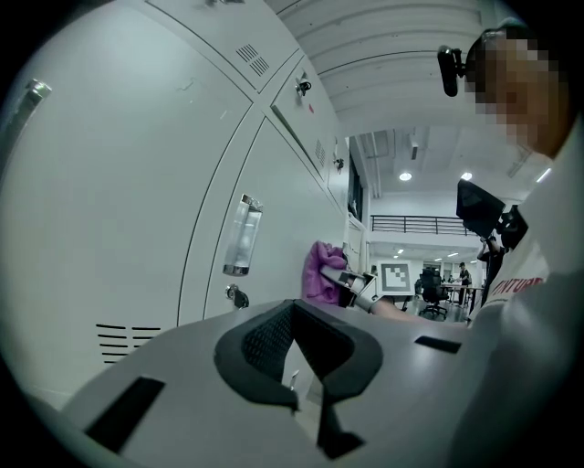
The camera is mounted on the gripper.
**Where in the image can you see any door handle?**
(238, 237)

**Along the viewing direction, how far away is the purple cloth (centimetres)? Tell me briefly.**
I'd say 29.6 cm.

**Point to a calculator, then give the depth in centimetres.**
I don't see the calculator anywhere in the frame.

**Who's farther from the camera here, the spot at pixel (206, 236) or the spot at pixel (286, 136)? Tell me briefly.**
The spot at pixel (286, 136) is deeper.

